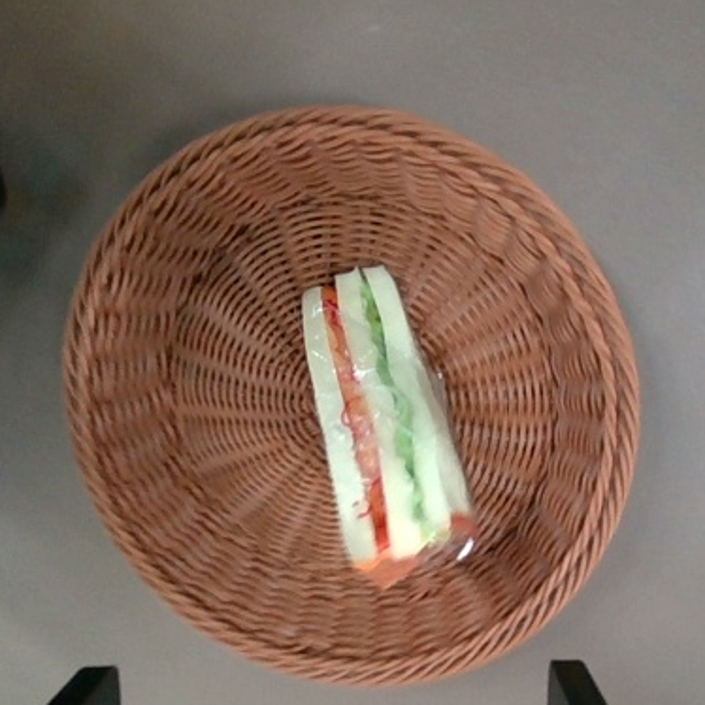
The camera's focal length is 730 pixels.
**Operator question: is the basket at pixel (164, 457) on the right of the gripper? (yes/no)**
No.

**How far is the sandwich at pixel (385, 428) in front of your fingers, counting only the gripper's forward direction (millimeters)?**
Roughly 159 mm.

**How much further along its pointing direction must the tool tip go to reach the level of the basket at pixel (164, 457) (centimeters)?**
Roughly 26.4 cm.

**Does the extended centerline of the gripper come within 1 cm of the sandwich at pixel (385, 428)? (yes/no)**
No.

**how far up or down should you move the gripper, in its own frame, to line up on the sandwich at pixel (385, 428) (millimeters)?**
26 mm up.

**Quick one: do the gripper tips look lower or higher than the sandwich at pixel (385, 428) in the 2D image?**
Lower.

